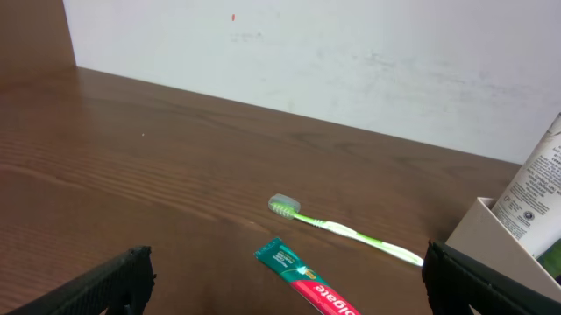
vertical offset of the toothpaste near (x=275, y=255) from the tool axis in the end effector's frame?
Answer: Down: 5.7 in
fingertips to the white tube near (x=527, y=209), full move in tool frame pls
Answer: Right: 8.4 in, down: 3.0 in, forward: 5.1 in
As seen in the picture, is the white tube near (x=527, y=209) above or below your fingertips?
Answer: Above
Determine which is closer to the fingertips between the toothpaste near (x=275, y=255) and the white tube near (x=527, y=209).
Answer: The toothpaste
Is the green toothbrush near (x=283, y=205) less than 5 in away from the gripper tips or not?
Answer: No
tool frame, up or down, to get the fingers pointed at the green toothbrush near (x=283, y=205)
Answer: Down
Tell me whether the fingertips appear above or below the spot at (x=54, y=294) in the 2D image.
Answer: Above
